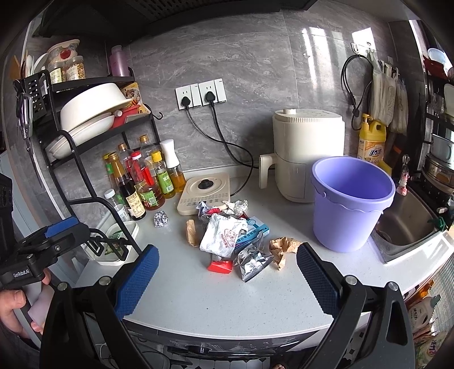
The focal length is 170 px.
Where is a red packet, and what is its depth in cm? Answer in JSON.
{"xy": [220, 266], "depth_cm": 33.1}
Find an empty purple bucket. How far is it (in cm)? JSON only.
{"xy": [351, 204], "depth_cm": 22.9}
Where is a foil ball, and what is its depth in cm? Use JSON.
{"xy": [161, 218], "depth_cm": 49.6}
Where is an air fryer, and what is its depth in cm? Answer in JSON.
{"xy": [306, 152], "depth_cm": 39.5}
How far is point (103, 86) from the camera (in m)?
0.257
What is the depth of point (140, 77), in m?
0.490
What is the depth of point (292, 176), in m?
0.449
